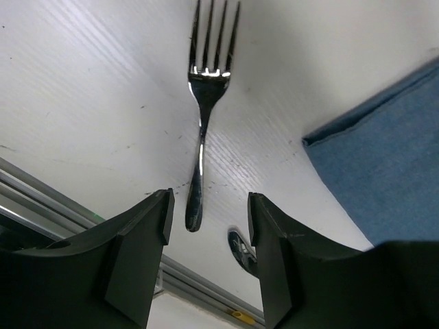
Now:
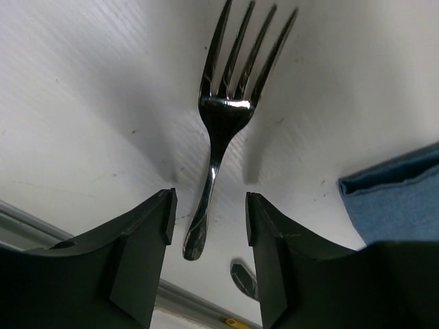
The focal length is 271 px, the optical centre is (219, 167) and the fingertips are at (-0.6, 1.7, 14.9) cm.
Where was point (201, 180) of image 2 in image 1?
[194, 146]
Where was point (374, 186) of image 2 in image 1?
[326, 136]
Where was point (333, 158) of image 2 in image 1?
[293, 119]
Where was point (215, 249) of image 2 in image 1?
[212, 217]
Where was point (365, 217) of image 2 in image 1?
[327, 168]
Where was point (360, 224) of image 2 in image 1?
[325, 176]
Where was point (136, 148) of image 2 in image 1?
[144, 121]
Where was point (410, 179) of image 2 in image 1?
[350, 127]
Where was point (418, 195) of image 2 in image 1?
[364, 145]
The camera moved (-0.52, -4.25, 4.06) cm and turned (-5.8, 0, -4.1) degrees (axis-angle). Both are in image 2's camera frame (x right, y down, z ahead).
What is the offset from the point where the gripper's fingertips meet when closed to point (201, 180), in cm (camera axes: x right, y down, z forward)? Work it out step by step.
In image 1: (194, 146)
Lens distortion: small
With the camera's turn undone = (194, 146) rotated by (5.8, 0, 4.1) degrees = (196, 116)
Parallax in y = 116 - 180 = -64 px
Pixels from centre = 116 - 167 = -51 px
Depth = (focal length * move down - pixels from centre * move ahead) / parallax = (271 * (-4.25) - (-51) * 4.06) / (-64) = (-1151.75 - (-207.06)) / (-64) = -944.69 / (-64) = 14.8 cm
Right of the camera = (x - centre x) * depth / focal length = (201 - 219) * 14.8 / 271 = -1.0 cm
Down from the camera = (y - centre y) * depth / focal length = (180 - 167) * 14.8 / 271 = 0.7 cm
Offset = (right, down, depth) - fingertips = (-1.0, 0.7, 14.8) - (-0.6, 1.7, 14.9) = (-0.4, -1.0, -0.1) cm
Would the fingertips close on that exact spot? maybe
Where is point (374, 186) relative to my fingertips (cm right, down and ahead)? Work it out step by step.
In image 1: (326, 136)
Lens distortion: small
With the camera's turn undone = (326, 136) rotated by (5.8, 0, 4.1) degrees = (331, 116)
Parallax in y = 116 - 186 = -70 px
Pixels from centre = 116 - 167 = -51 px
Depth = (focal length * move down - pixels from centre * move ahead) / parallax = (271 * (-4.25) - (-51) * 4.06) / (-70) = (-1151.75 - (-207.06)) / (-70) = -944.69 / (-70) = 13.5 cm
Right of the camera = (x - centre x) * depth / focal length = (374 - 219) * 13.5 / 271 = 7.7 cm
Down from the camera = (y - centre y) * depth / focal length = (186 - 167) * 13.5 / 271 = 0.9 cm
Offset = (right, down, depth) - fingertips = (7.7, 0.9, 13.5) - (-0.6, 1.7, 14.9) = (8.3, -0.8, -1.4) cm
Would the fingertips close on that exact spot? no
